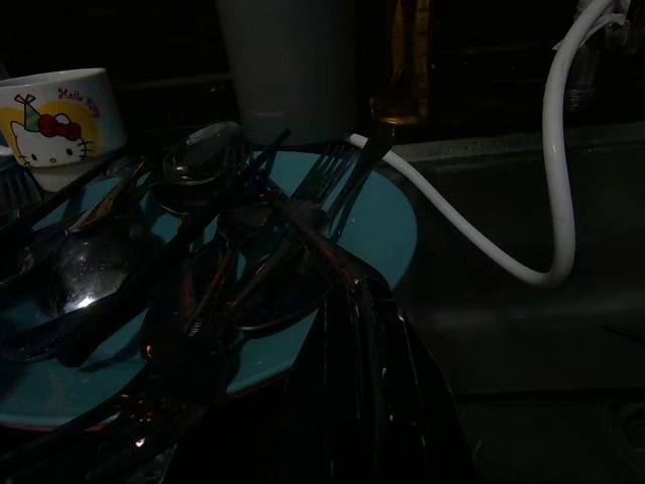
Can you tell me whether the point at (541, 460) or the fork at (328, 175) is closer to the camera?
Pretty sure it's the fork at (328, 175).
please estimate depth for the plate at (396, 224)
Its depth is about 7.4 in.
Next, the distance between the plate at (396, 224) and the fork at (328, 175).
approx 3.0 in
